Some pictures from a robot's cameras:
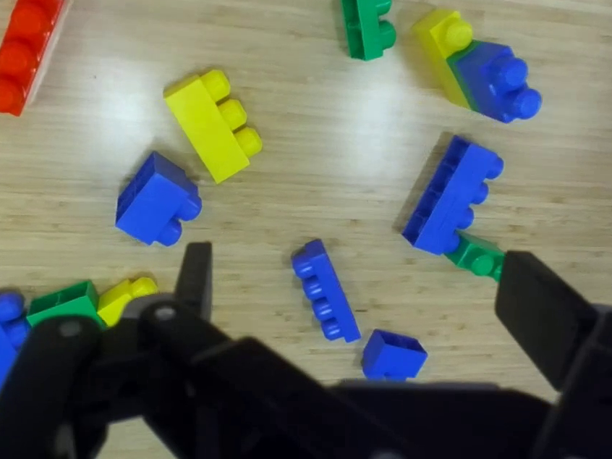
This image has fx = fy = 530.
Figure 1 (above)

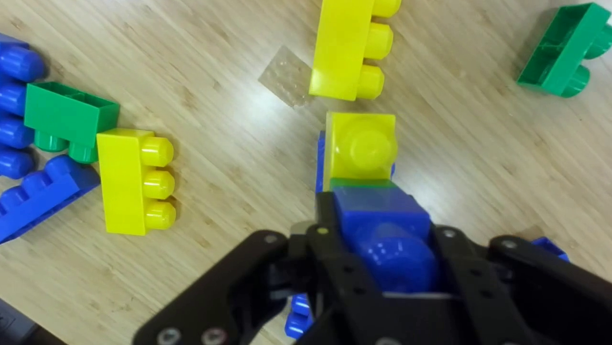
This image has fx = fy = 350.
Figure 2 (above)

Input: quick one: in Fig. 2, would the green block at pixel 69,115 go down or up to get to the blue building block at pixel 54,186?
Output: down
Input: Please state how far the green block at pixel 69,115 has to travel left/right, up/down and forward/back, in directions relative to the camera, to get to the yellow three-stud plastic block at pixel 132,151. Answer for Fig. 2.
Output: right by 5.0 centimetres; down by 3.0 centimetres; forward by 0.6 centimetres
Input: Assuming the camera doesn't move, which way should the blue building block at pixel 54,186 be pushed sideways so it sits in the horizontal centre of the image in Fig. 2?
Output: right
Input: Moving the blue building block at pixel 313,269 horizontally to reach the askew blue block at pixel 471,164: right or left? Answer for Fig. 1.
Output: right
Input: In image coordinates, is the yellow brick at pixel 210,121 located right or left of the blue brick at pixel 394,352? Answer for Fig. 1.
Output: left
